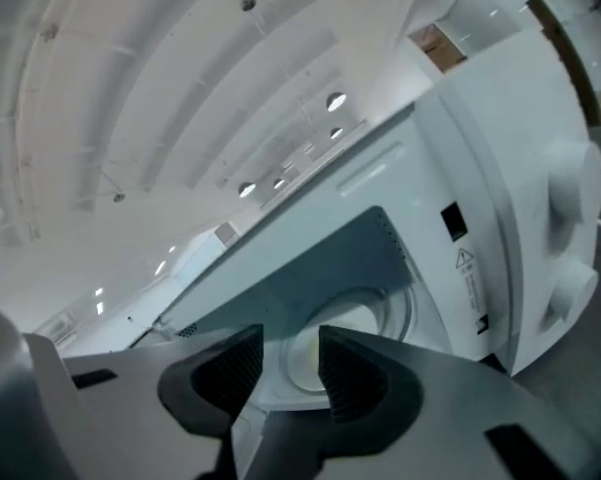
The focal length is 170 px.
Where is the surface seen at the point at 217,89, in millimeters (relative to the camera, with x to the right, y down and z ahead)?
(-1532, -2876, 2448)

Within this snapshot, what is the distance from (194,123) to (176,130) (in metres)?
0.379

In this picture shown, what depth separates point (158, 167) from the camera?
9.853 ft

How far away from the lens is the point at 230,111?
3.213m

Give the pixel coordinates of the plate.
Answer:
(362, 318)

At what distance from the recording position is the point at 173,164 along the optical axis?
3272 millimetres

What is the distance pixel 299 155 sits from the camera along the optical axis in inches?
243.67

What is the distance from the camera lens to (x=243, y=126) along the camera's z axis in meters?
3.877

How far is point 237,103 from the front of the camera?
312.7cm

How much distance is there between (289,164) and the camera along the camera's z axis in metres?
6.363

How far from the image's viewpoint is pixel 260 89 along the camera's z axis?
3.157 metres

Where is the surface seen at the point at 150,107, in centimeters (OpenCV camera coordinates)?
(-239.0, -217.3, 180.4)

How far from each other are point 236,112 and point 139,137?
218.2 cm
